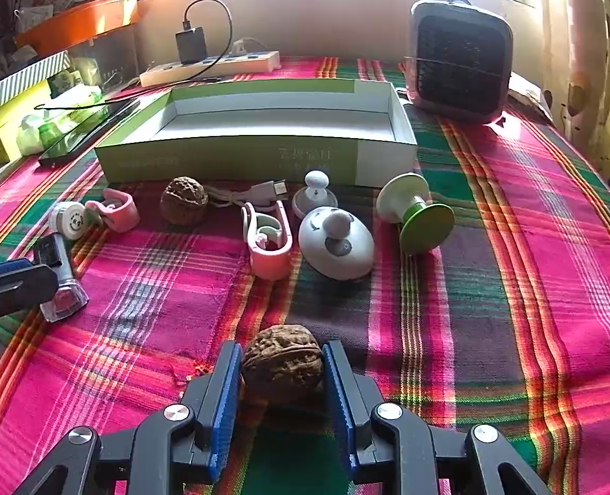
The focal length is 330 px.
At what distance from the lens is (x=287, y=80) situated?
298 mm

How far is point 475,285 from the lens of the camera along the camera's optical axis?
0.500ft

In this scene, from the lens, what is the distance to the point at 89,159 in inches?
11.14

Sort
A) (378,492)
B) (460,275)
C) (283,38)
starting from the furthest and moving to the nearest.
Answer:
1. (283,38)
2. (460,275)
3. (378,492)

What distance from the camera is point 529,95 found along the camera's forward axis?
14.15 inches

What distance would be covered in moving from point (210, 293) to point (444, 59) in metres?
0.31

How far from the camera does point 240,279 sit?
0.522ft

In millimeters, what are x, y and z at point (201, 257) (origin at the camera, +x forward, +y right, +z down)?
(171, -57, 5)

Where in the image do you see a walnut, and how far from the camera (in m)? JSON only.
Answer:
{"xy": [284, 364], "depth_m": 0.102}

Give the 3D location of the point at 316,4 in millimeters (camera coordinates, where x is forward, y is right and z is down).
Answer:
(509, 33, -481)

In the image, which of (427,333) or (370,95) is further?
(370,95)

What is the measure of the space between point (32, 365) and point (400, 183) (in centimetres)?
22.0

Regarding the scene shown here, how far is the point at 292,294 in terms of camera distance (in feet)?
0.50

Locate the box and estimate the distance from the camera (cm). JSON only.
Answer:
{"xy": [255, 161], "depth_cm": 20.8}

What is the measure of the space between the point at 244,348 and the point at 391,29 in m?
0.64

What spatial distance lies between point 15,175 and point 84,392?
0.38m

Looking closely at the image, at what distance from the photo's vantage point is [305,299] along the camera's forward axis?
15.0 cm

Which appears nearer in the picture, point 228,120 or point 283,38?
point 228,120

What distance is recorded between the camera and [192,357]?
0.13m
